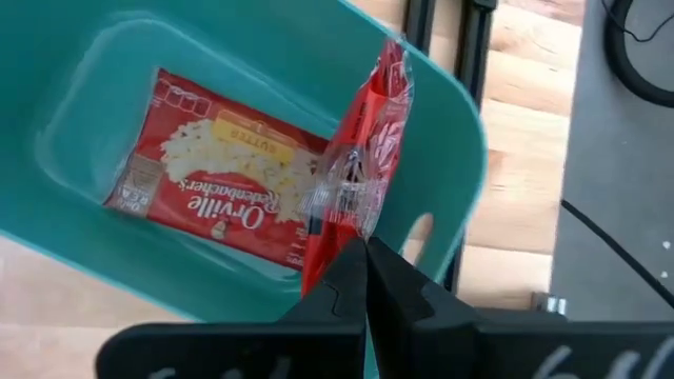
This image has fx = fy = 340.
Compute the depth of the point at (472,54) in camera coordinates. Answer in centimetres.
29.3 centimetres

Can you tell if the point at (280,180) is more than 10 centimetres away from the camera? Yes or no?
Yes

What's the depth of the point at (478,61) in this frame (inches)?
11.6 inches

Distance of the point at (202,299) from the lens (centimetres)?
21.6 centimetres

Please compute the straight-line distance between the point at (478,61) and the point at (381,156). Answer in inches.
9.3 inches

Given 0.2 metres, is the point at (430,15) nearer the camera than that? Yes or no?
No

